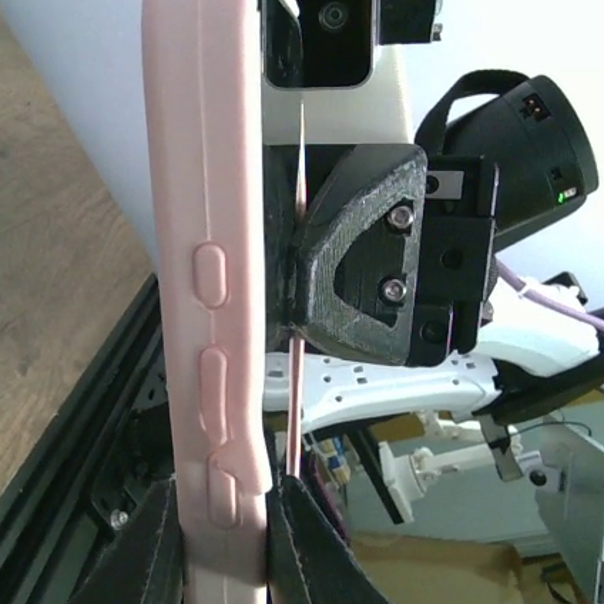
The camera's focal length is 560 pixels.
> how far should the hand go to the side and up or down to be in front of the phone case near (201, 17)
Left: 3 mm; up: 75 mm
